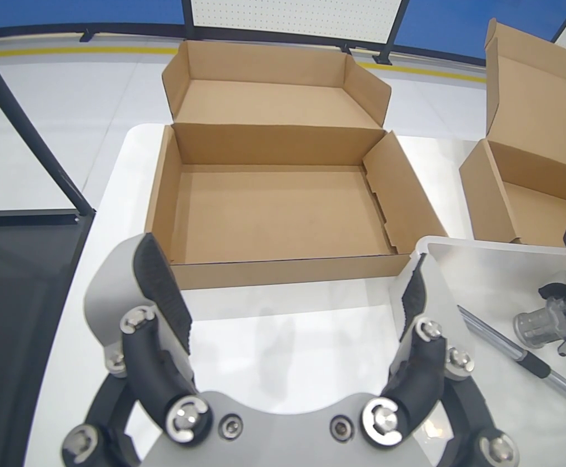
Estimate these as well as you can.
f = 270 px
Prompt: What's the depth to the cast hub located at (539, 325) (cm)? Digits only.
Response: 29.7

Prompt: The cast hub located at (539, 325) is how far from the chrome rod located at (534, 360) (cm)? Digits only.
Response: 4.0

Prompt: I want to know how far pixel (257, 70) is from the camera. (Unit: cm) Digits only.
Response: 50.5

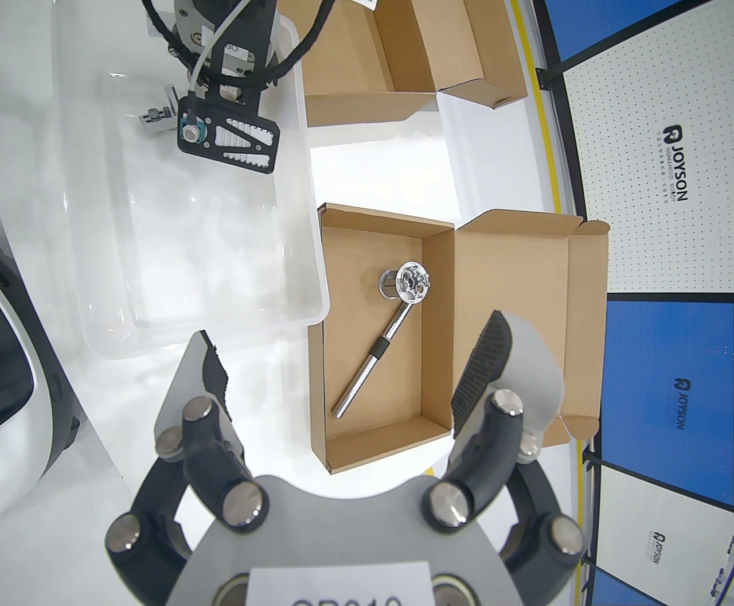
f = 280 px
Prompt: What's the depth to the metal rod located at (367, 366) (cm)? Digits only.
Response: 40.3

Prompt: Pixel (250, 12) is how far from the metal rod located at (367, 366) (cm)? Digits only.
Response: 38.1

Prompt: I want to know how far pixel (297, 467) is from the camera. (Unit: cm) Digits only.
Response: 37.3

